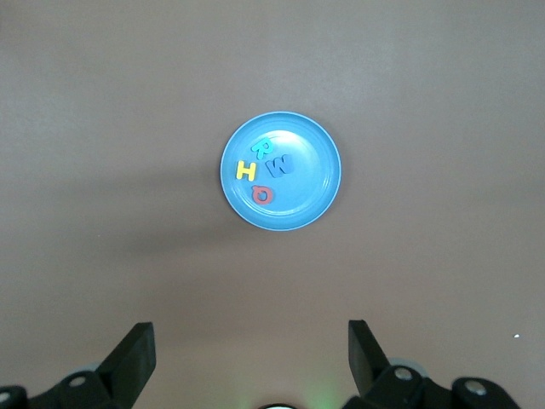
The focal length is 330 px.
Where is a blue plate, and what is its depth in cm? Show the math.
Location: (281, 159)
Edge pixels: (220, 171), (341, 171)
Apparent span = 341 - 220 = 121 px
Physical span: about 19.7 cm
Distance from the camera = focal length * physical span / apparent span = 330 * 19.7 / 121 = 53.7 cm
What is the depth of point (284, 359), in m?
0.652
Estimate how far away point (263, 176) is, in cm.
55.7
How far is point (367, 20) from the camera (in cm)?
50.7
